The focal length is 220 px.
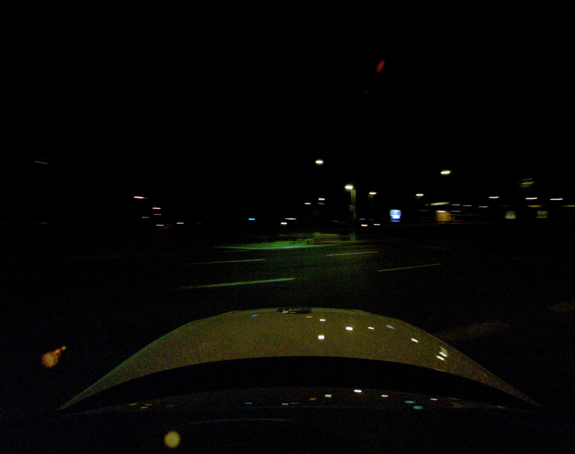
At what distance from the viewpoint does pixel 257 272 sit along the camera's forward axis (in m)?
6.59

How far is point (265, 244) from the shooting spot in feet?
41.7

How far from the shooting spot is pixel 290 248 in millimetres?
12046

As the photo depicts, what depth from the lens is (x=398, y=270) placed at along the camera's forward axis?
6967 millimetres

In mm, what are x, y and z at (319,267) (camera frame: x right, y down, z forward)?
(954, 1411, 7444)

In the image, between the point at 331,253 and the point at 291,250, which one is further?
the point at 291,250

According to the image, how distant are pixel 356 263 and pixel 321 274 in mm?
2260

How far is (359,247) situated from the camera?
12.3 m

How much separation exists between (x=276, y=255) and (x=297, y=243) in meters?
3.48

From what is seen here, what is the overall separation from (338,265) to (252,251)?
518 centimetres

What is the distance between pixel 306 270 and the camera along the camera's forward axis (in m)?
6.99

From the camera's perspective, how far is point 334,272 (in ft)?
21.9

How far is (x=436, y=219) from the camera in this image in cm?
3234

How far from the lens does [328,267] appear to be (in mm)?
7506

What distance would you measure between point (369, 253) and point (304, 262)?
149 inches

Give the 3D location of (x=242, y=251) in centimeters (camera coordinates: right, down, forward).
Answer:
(-252, 133, 1100)

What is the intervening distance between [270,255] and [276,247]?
2624 millimetres

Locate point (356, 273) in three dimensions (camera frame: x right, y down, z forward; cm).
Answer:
(197, 144, 654)

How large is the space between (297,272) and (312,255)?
10.1 ft
